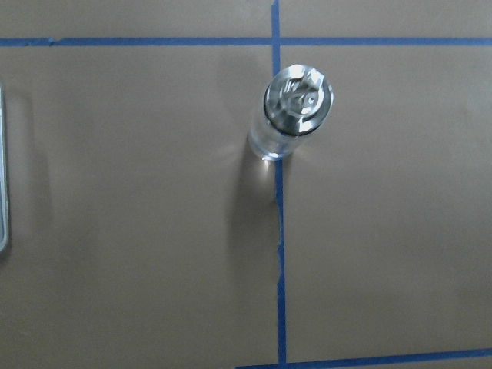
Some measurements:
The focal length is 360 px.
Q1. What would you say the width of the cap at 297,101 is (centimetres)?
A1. about 5.1 cm

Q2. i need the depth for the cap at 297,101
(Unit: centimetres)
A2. about 28.2 cm

